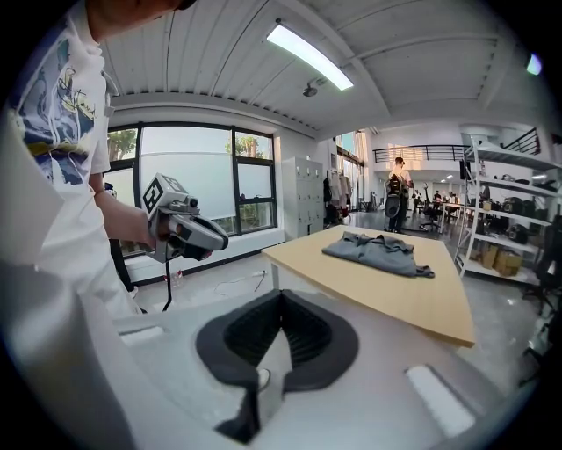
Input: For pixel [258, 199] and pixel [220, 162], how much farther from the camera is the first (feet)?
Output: 1.9 ft, approximately.
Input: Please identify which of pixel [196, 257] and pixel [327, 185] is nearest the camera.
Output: Pixel [196, 257] is nearer.
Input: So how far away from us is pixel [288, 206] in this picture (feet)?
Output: The depth is 8.8 ft.
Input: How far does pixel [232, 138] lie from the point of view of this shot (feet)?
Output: It's about 7.2 ft away.
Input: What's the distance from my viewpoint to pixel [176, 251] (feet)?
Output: 0.7 ft.
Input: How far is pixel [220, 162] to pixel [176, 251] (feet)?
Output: Best guess: 8.2 ft.
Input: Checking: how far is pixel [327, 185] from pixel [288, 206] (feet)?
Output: Estimated: 4.9 ft.
